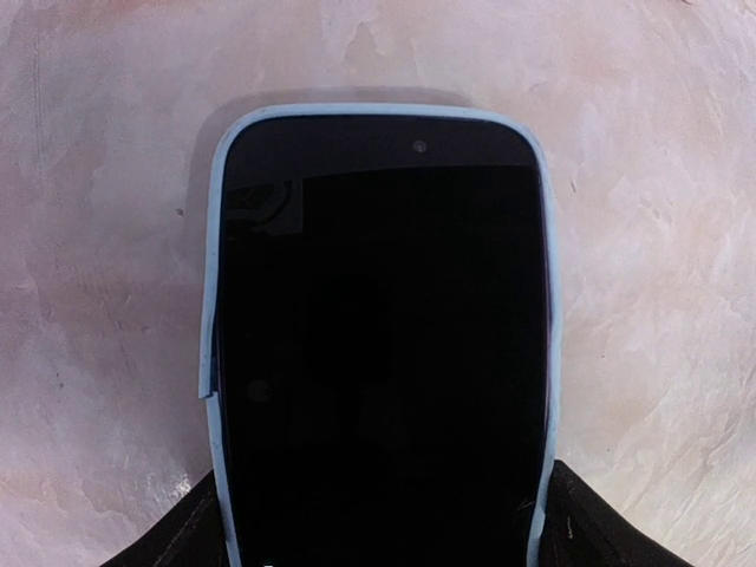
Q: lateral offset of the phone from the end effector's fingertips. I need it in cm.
Probably 0.1 cm left.
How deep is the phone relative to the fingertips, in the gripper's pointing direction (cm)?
0.7 cm along the approach axis.
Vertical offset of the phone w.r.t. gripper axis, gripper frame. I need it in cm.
Go 3.6 cm up.
